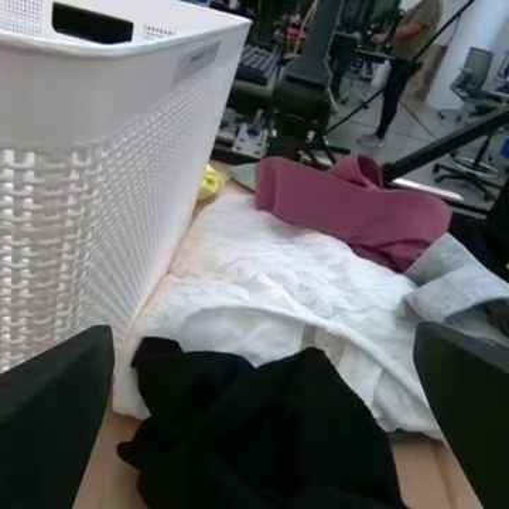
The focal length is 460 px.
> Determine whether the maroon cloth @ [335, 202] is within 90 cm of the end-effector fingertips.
Yep
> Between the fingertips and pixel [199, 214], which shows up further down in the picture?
The fingertips
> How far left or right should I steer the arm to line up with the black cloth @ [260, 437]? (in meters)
0.011 m right
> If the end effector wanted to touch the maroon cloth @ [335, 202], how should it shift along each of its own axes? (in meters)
0.103 m right, 0.045 m down and 0.341 m forward
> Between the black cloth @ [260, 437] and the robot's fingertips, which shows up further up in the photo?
The robot's fingertips
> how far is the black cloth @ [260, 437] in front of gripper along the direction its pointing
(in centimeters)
9.1 cm
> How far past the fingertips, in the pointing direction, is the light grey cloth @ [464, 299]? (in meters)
0.144 m
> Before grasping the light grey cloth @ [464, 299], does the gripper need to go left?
Nope
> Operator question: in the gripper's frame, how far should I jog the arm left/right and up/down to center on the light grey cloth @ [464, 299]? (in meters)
0.132 m right and 0.056 m down
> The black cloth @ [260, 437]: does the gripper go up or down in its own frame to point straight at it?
Down
